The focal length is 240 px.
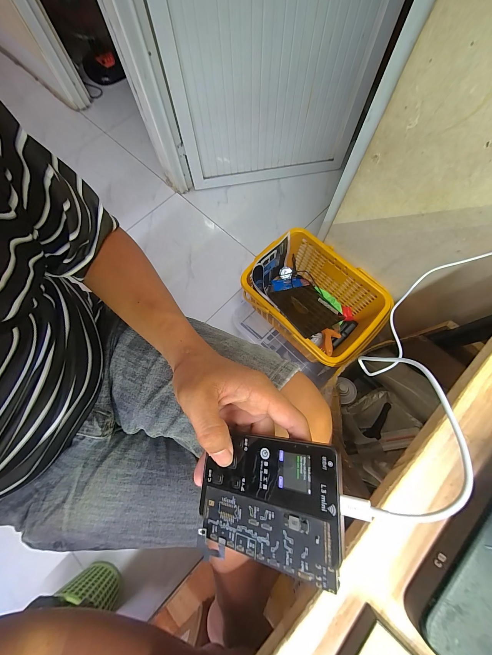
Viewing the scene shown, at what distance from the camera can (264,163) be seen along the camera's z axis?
112.0cm

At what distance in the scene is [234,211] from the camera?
117.1 centimetres

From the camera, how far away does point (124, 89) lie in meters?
1.22

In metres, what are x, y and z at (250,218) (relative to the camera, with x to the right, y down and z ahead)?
(0.020, -0.540, 1.187)

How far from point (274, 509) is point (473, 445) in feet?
0.58

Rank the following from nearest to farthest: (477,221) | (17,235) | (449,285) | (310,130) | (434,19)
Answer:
(17,235)
(434,19)
(477,221)
(449,285)
(310,130)

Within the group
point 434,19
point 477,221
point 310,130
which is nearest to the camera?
point 434,19

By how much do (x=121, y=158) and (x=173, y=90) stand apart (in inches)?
23.04

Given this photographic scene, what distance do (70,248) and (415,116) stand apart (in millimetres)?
487

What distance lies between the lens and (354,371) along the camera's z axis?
28.06 inches

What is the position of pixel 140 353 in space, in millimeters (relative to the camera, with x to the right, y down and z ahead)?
(-145, 36, 332)

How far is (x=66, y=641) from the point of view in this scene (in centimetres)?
24.4

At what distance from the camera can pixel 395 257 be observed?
539 mm

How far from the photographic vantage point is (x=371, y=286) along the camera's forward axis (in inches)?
24.59

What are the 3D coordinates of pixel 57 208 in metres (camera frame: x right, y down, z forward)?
(-0.177, -0.112, 0.226)

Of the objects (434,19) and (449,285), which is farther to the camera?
(449,285)

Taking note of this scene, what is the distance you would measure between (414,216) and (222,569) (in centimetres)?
62.1

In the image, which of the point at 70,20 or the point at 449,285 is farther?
the point at 70,20

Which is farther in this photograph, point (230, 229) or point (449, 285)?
point (230, 229)

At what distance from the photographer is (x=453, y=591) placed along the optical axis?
6.28 inches

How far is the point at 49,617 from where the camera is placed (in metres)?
0.25

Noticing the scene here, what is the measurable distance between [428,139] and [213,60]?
2.862ft

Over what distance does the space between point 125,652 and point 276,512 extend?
295mm
